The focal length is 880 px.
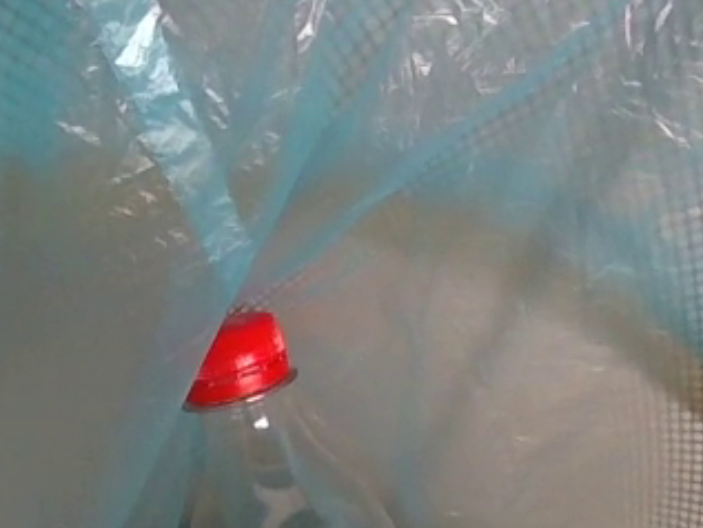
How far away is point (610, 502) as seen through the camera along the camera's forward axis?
0.768 ft

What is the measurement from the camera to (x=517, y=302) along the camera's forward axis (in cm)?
23.5

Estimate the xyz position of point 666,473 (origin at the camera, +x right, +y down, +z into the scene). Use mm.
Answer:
(81, 54, 220)

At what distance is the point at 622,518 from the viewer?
23.3 centimetres

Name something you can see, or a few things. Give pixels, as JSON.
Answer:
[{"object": "red-capped bottle", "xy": [240, 358]}]

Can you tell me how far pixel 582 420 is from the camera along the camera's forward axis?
23.4 cm

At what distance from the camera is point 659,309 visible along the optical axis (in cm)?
20.5

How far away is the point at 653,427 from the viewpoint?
219 millimetres

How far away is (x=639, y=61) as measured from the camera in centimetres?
17.7

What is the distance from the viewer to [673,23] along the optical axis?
170mm

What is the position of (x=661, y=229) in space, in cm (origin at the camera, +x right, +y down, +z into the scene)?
(6.8, -0.7, 19.4)
